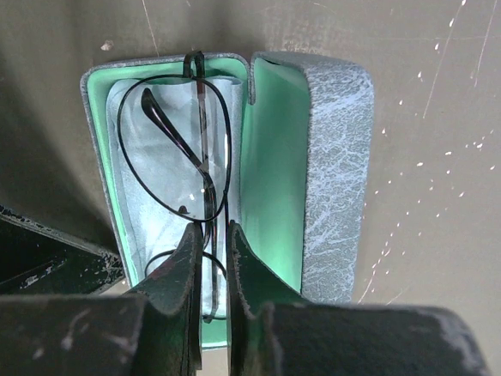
Q: side-to-side offset of the light blue cloth at (129, 203) from fingertips
A: About 0.041 m to the left, I think.
Q: Identify whether the raised lid at (338, 164) is left or right of the gripper in the image.
A: Right, as far as I can tell.
Q: Please estimate how far the light blue cloth at (129, 203) lies ahead of the gripper tips along its pointing axis.
A: About 0.013 m along the axis.
Q: So how far away from us is the raised lid at (338, 164) in this picture?
A: I'd say 0.091 m.
